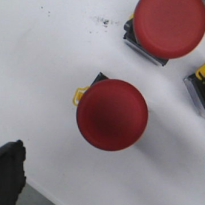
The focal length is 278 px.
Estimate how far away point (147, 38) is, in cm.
14.4
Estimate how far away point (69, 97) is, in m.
0.221
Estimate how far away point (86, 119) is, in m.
0.146
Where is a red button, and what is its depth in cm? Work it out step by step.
Position in the image: (112, 114)
Opposite edges: (89, 143), (134, 86)
Size in the image = sqrt((134 - 89)^2 + (143 - 86)^2) = 73 px
Physical size ≈ 3.8 cm
Distance from the camera = focal length * physical size / size in the image = 278 * 3.8 / 73 = 14.5 cm
